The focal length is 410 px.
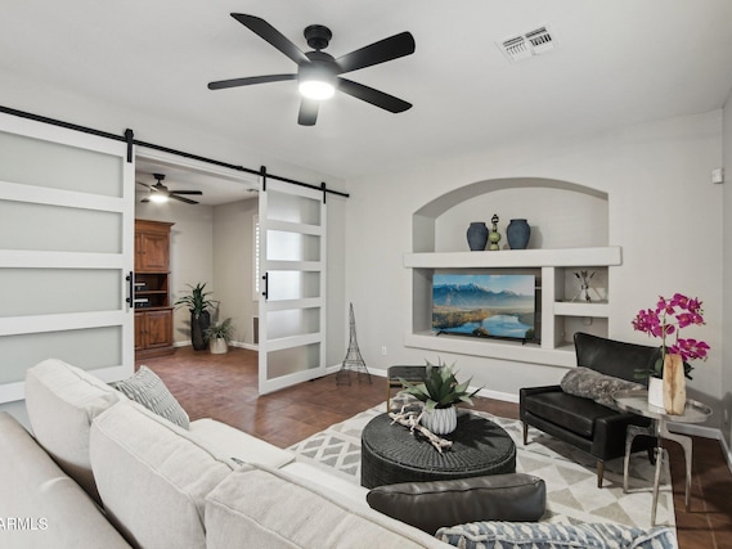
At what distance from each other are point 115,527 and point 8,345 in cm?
256

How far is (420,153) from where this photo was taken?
4.55 metres

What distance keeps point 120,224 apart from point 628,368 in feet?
13.5

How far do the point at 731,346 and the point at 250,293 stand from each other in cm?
651

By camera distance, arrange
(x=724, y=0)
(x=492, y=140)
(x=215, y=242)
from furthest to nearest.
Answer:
(x=215, y=242)
(x=492, y=140)
(x=724, y=0)

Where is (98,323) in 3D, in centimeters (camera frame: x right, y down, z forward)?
(-211, 39, 323)

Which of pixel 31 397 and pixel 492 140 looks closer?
pixel 31 397

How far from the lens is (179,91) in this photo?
307cm

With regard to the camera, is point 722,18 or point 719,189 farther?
point 719,189

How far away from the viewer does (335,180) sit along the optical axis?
554 cm

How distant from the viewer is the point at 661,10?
2.10 meters

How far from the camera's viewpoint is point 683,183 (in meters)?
3.44

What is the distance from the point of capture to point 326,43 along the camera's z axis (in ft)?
7.58

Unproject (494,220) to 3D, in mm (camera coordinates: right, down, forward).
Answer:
(1441, -606, 4572)

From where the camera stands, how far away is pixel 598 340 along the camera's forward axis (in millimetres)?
3333

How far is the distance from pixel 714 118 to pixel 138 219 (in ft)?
24.5

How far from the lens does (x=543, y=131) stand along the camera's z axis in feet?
12.6

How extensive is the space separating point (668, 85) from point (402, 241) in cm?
295

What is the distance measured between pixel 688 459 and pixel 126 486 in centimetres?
278

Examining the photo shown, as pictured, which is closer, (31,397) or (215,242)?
(31,397)

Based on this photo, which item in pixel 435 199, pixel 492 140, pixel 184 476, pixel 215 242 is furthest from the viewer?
pixel 215 242

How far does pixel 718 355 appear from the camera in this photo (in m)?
3.32

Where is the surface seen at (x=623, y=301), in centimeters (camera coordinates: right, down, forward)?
(234, 24, 371)
